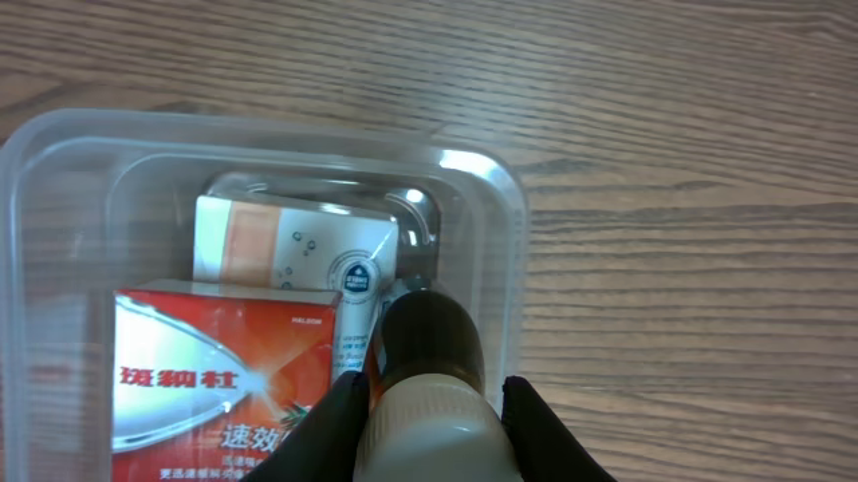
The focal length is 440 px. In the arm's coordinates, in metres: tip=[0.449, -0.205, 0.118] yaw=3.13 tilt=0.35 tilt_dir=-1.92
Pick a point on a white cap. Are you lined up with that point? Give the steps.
White cap: pixel (433, 439)
Where the gripper would land: (427, 396)
Gap right in the image ≈ -0.002 m
Gap up in the image ≈ 0.005 m (measured parallel to the ground, though from here the point appears below the landing spot)
Image right, in the arm's axes = (cos(yaw), sin(yaw)) = (cos(3.13), sin(3.13)) = (-1.000, 0.012)
Image up, in the arm's axes = (-sin(yaw), cos(yaw)) = (-0.012, -1.000)
Move = gap right × image right + gap up × image up = -0.002 × (-1.000, 0.012) + 0.005 × (-0.012, -1.000) = (0.002, -0.005) m
Goal = tip + move = (0.449, -0.205) + (0.002, -0.005) = (0.451, -0.210) m
Length of the move = √(0.002² + (-0.005)²) = 0.005 m
Lined up (within 0.02 m)? 0.005 < 0.02, so yes
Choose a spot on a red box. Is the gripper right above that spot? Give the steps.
Red box: pixel (221, 363)
Where the gripper would land: (427, 396)
Gap right in the image ≈ -0.063 m
Gap up in the image ≈ -0.013 m (measured parallel to the ground, though from here the point appears above the landing spot)
Image right, in the arm's axes = (cos(yaw), sin(yaw)) = (cos(3.13), sin(3.13)) = (-1.000, 0.012)
Image up, in the arm's axes = (-sin(yaw), cos(yaw)) = (-0.012, -1.000)
Move = gap right × image right + gap up × image up = -0.063 × (-1.000, 0.012) + (-0.013) × (-0.012, -1.000) = (0.063, 0.012) m
Goal = tip + move = (0.449, -0.205) + (0.063, 0.012) = (0.512, -0.193) m
Length of the move = √(0.063² + 0.012²) = 0.064 m
Lined up (within 0.02 m)? 0.064 ≥ 0.02, so no
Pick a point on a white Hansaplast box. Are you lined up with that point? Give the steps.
White Hansaplast box: pixel (275, 241)
Where the gripper would land: (427, 396)
Gap right in the image ≈ -0.049 m
Gap up in the image ≈ 0.025 m
Image right, in the arm's axes = (cos(yaw), sin(yaw)) = (cos(3.13), sin(3.13)) = (-1.000, 0.012)
Image up, in the arm's axes = (-sin(yaw), cos(yaw)) = (-0.012, -1.000)
Move = gap right × image right + gap up × image up = -0.049 × (-1.000, 0.012) + 0.025 × (-0.012, -1.000) = (0.049, -0.026) m
Goal = tip + move = (0.449, -0.205) + (0.049, -0.026) = (0.498, -0.231) m
Length of the move = √(0.049² + (-0.026)²) = 0.055 m
Lined up (within 0.02 m)? 0.055 ≥ 0.02, so no
